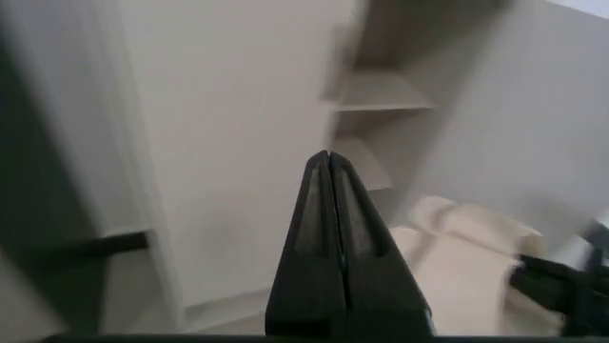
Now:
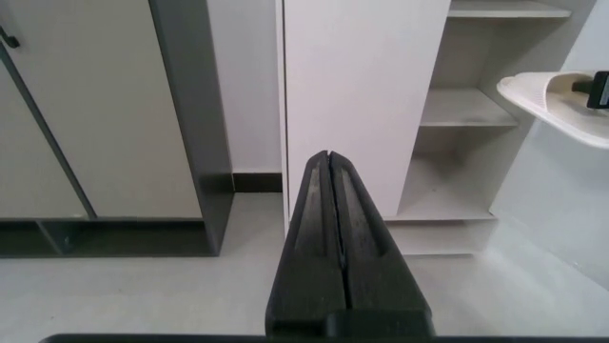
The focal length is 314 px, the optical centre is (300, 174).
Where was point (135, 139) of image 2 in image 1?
out of view
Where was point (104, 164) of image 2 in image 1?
out of view
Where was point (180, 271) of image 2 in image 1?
out of view
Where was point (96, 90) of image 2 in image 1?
out of view
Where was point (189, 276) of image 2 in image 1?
out of view
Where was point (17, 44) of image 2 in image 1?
out of view
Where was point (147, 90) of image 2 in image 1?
out of view
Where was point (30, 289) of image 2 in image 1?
out of view
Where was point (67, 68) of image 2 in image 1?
out of view
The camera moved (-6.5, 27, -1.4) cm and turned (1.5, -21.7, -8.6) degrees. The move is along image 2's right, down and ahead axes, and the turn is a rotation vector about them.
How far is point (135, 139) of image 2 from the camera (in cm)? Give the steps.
In image 1: out of view, so can't triangulate
Estimated depth ≈ 56.1 cm
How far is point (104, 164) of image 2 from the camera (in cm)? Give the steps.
In image 1: out of view, so can't triangulate
Estimated depth ≈ 59.3 cm
